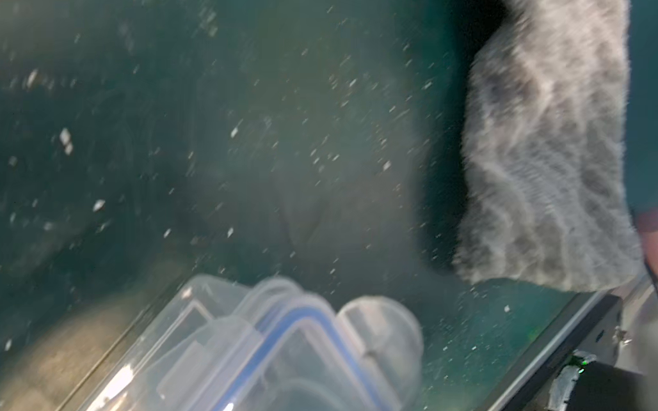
Length of the straight line joining pixel (581, 183) and pixel (390, 289) in centimeters? A rough figure will do.
13 centimetres
How far is the grey cloth at (548, 66) from me, looking through this camera in centimeters? A rough figure will do.
23 centimetres
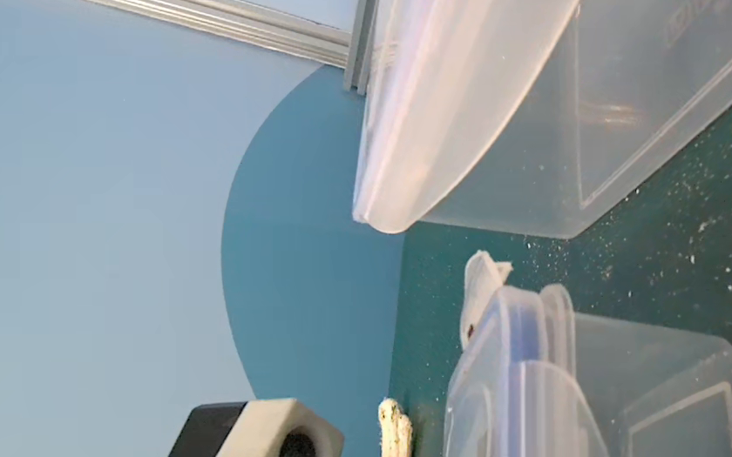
Length of the straight line joining pixel (344, 100) and pixel (389, 276) in centimeters? A rough figure will do.
23 centimetres
How far is pixel (389, 155) from me, looking through this camera in centimeters? A rough figure will do.
17 centimetres
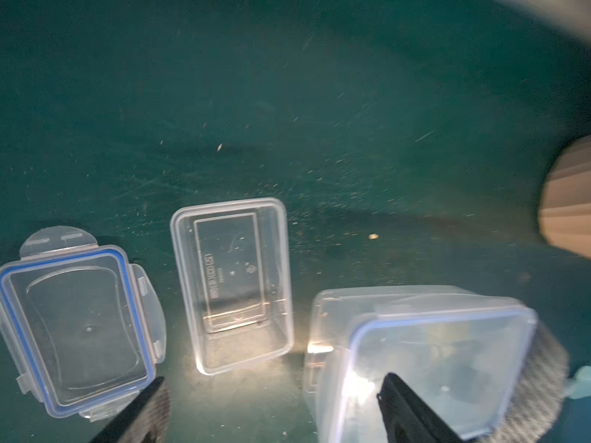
Length of the straight line joining the blue-trimmed small lid at (74, 329) and the small lunch box at (231, 283) in centimeters? A rough figure will do.
13 centimetres
How far is pixel (364, 48) from me, looking through this camera in centimeters? A rough figure will do.
23 centimetres
